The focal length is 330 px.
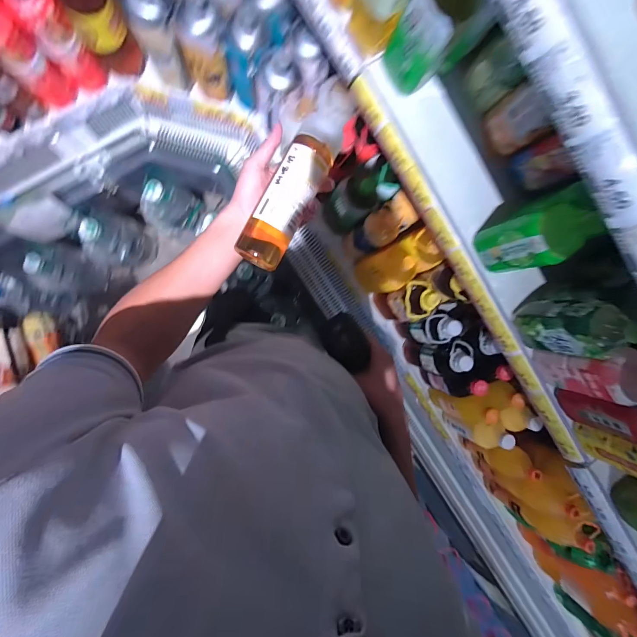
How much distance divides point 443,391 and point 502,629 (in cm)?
120.1

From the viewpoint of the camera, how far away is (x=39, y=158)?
999 mm

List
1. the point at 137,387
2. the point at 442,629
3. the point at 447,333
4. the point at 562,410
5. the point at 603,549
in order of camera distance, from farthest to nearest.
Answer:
the point at 603,549 → the point at 447,333 → the point at 562,410 → the point at 137,387 → the point at 442,629

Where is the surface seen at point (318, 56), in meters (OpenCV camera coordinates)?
(0.001, -0.640, 0.808)

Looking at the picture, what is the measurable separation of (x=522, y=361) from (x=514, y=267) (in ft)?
0.78

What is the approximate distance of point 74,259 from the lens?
1.25 m

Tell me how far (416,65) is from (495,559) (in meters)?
1.70

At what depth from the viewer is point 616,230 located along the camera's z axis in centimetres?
36.3

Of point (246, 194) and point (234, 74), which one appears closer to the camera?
point (246, 194)

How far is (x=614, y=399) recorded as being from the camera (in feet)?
1.85

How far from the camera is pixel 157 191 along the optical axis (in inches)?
41.01

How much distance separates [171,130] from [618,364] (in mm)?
1336

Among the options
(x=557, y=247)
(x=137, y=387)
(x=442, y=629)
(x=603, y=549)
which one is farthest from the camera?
(x=603, y=549)

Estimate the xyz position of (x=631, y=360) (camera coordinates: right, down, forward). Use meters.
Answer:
(0.523, 0.070, 0.552)

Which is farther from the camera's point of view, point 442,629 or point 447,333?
point 447,333

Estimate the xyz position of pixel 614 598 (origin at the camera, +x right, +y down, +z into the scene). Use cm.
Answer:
(84.1, 79.6, 94.0)

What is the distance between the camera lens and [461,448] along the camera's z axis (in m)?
1.17

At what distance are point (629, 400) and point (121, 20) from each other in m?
1.34

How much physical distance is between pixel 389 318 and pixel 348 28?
75.5 centimetres

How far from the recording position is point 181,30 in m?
0.79

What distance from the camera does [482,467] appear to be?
3.767ft

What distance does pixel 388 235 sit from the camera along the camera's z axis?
0.82 meters

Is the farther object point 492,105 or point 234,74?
point 234,74
